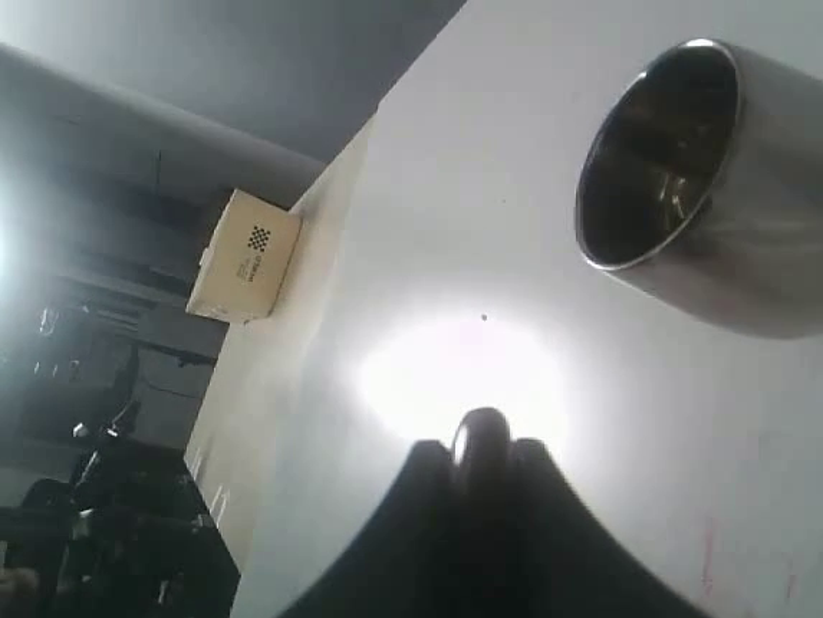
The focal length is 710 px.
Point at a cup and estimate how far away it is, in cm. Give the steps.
Location: (747, 188)
Opposite edges: (703, 320), (813, 78)
Span in the image = sqrt((813 - 703)^2 + (320 - 78)^2) = 266 px
Real span: about 7.2 cm
Depth = focal length * real span / span in the image = 710 * 7.2 / 266 = 19.2 cm
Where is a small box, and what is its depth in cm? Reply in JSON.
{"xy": [247, 260], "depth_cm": 148.4}
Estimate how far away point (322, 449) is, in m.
0.717
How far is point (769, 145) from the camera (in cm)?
17.8
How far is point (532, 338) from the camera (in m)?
0.398
